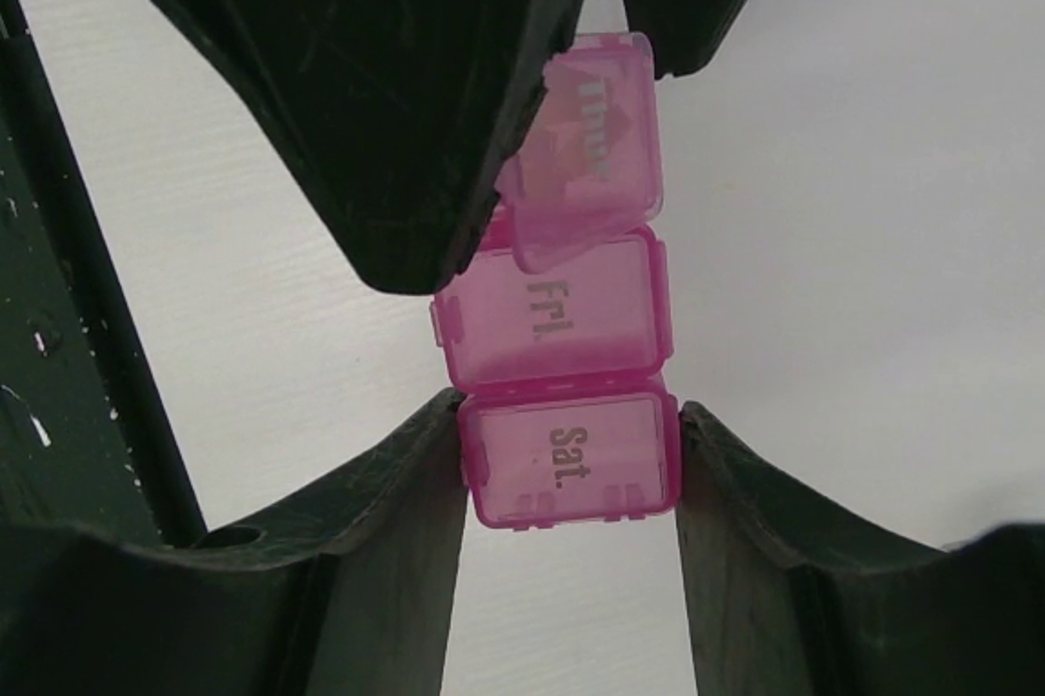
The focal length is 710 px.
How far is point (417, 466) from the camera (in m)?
0.101
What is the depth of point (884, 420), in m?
0.333
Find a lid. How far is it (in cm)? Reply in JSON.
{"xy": [587, 320], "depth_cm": 12.0}
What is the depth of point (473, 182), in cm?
7.0
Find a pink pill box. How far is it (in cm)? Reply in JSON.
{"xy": [578, 453], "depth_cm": 12.7}
